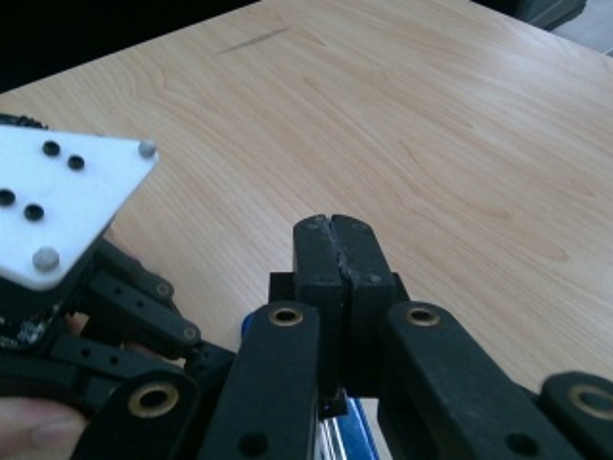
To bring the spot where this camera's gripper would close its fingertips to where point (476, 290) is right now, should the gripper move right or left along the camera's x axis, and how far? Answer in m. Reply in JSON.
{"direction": "right", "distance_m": 0.093}

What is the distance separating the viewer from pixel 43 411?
0.139 m

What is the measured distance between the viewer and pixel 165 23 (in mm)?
597

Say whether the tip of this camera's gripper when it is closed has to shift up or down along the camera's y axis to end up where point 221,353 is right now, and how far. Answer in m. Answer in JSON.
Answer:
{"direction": "down", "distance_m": 0.048}

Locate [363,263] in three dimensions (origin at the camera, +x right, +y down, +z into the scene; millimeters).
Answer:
(11, 7, 85)

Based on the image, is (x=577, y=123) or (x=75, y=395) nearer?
(x=75, y=395)

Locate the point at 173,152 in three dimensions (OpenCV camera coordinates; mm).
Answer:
(-104, -61, 323)

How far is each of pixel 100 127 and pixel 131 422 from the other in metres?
0.345

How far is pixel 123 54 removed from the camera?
415 millimetres

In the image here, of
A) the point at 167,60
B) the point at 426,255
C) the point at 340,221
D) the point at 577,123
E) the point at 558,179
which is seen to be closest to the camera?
the point at 340,221

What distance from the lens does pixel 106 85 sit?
38.2cm

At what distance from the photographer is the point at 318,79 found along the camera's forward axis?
1.260 feet

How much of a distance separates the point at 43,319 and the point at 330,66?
13.35 inches

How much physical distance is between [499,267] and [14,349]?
9.70 inches

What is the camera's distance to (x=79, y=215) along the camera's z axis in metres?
0.110

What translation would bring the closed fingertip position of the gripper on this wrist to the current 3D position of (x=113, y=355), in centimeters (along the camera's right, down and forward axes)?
(-7.8, 4.1, 4.1)

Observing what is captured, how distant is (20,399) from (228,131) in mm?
245

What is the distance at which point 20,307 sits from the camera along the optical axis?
126 mm

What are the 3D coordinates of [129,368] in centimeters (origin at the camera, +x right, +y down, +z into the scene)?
(-6.7, 5.2, 15.5)

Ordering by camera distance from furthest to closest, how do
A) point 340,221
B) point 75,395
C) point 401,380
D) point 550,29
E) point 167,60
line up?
1. point 550,29
2. point 167,60
3. point 75,395
4. point 340,221
5. point 401,380

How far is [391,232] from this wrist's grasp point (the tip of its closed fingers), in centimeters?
16.7

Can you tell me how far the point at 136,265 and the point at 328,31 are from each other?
358mm

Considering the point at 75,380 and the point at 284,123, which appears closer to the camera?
the point at 75,380

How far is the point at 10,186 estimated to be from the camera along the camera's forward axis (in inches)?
4.07

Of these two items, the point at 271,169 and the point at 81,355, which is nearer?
the point at 81,355

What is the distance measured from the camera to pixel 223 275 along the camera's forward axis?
0.253m

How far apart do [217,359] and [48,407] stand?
0.063 meters
